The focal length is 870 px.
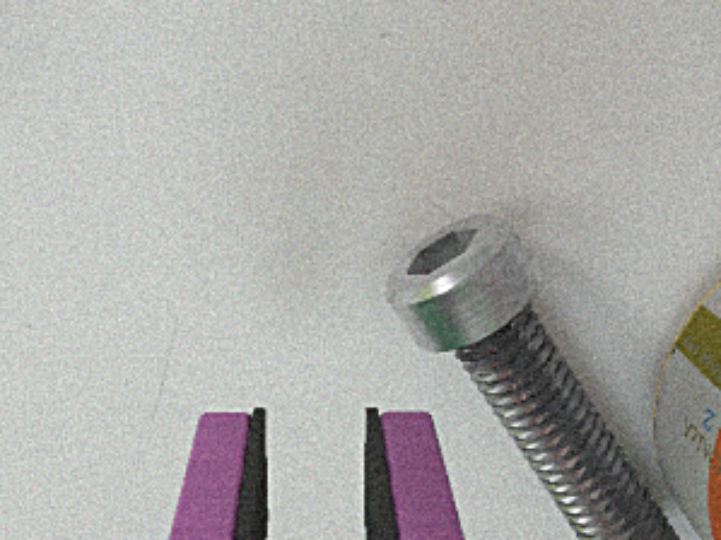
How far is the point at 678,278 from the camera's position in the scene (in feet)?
0.55

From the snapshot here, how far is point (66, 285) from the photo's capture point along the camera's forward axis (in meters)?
0.16

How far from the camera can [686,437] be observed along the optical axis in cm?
15.6

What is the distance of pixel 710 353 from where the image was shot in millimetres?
154

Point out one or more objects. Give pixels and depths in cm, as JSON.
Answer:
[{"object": "bolt", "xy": [538, 398], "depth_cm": 15.1}]

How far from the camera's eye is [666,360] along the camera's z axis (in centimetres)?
16.6

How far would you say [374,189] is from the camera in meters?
0.16

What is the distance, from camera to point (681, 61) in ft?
0.50

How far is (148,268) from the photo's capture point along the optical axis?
0.522 feet
